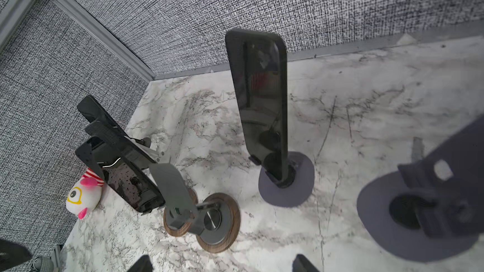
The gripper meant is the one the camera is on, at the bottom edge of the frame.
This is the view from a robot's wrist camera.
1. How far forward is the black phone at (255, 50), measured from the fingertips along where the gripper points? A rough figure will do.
About 10 centimetres.
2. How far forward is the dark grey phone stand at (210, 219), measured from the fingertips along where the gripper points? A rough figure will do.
About 18 centimetres.
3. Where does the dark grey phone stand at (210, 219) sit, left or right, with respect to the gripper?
Left.
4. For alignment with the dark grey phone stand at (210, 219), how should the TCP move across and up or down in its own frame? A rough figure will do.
Left by 1 centimetre and down by 14 centimetres.
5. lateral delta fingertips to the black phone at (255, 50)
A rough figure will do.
Right by 3 centimetres.
